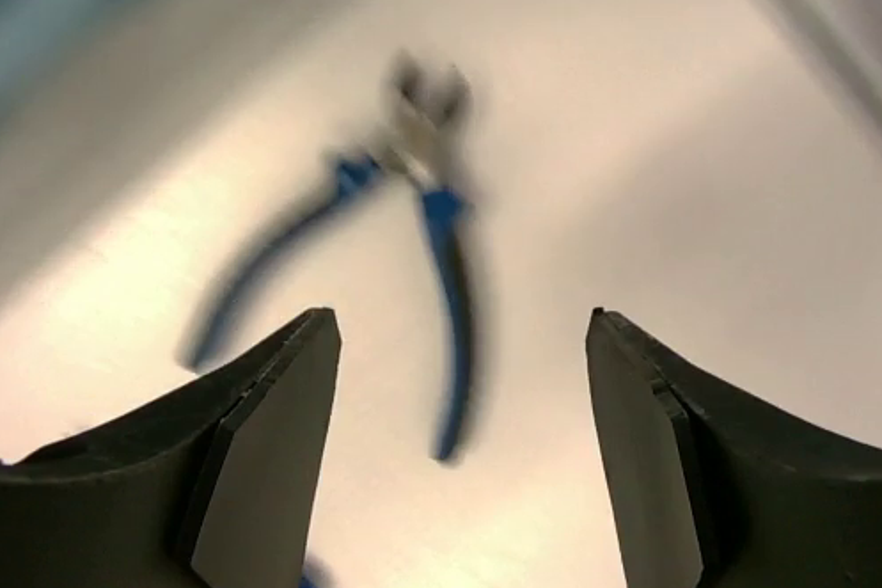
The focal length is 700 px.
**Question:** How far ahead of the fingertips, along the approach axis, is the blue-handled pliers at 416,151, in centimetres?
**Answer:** Estimated 10.3 cm.

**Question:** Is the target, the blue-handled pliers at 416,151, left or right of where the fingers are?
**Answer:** Pretty sure it's left.

